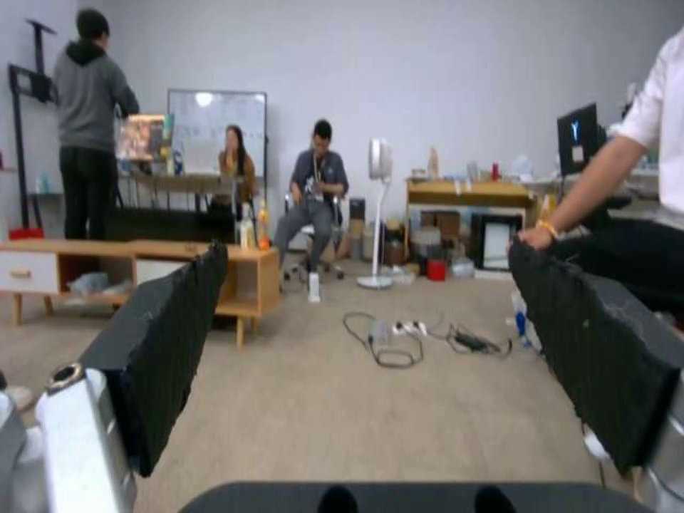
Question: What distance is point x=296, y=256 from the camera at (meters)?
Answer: around 4.12 metres

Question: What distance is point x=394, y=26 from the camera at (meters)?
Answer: around 4.41 metres

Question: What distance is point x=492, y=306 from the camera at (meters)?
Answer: around 2.70 metres

